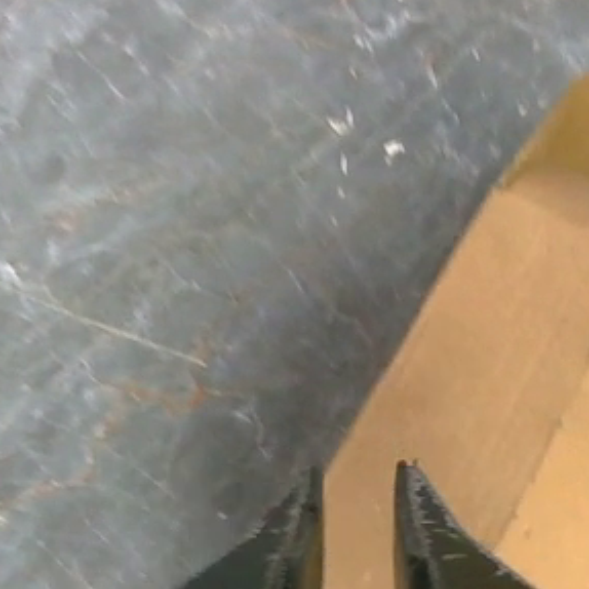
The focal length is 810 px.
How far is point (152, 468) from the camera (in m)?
0.295
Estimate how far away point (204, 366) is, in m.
0.307
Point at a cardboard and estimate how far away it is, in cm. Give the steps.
Position in the image: (470, 399)
Edge pixels: (376, 386), (537, 468)
Size in the image = sqrt((537 - 376)^2 + (468 - 386)^2) = 181 px
Physical size: about 5.0 cm
Distance = focal length * physical size / size in the image = 810 * 5.0 / 181 = 22.4 cm
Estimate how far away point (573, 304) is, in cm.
23.3
